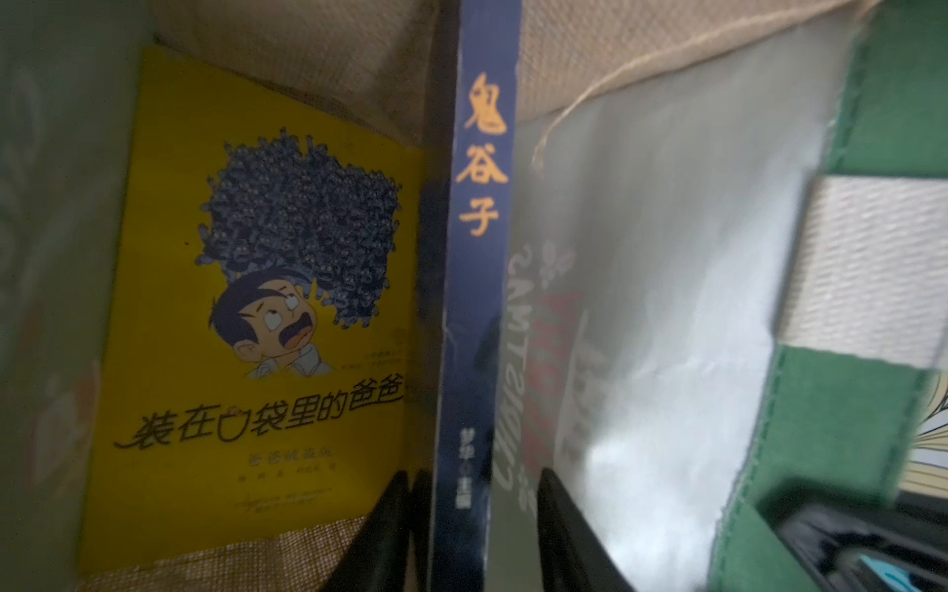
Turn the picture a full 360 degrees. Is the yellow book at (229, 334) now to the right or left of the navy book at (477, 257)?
left

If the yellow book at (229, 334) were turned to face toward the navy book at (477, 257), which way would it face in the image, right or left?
right

